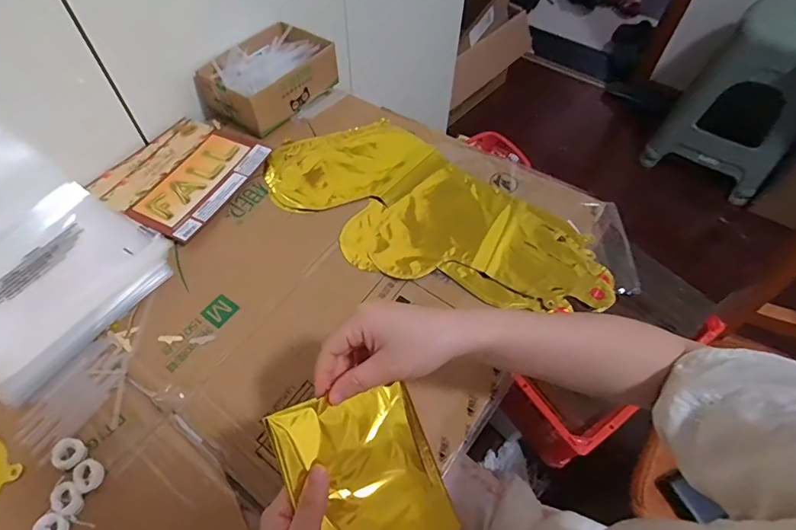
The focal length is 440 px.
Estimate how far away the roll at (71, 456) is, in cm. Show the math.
Opposite edges: (50, 453), (88, 452)
True size: about 3.5 cm
Size in pixels = sqrt((88 - 50)^2 + (453 - 452)^2) = 38 px
Depth = focal length * true size / size in pixels = 440 * 3.5 / 38 = 40.5 cm
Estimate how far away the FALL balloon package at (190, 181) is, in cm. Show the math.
Opposite edges: (88, 189), (271, 149)
True size: about 26.3 cm
Size in pixels = sqrt((271 - 88)^2 + (189 - 149)^2) = 187 px
Depth = focal length * true size / size in pixels = 440 * 26.3 / 187 = 61.9 cm
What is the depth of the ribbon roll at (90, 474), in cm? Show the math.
Opposite edges: (74, 486), (102, 464)
True size: about 3.2 cm
Size in pixels = sqrt((102 - 74)^2 + (486 - 464)^2) = 36 px
Depth = focal length * true size / size in pixels = 440 * 3.2 / 36 = 39.1 cm
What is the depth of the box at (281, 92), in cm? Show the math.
Opposite edges: (210, 115), (325, 39)
True size: about 22.2 cm
Size in pixels = sqrt((325 - 210)^2 + (115 - 39)^2) = 138 px
Depth = focal length * true size / size in pixels = 440 * 22.2 / 138 = 70.8 cm
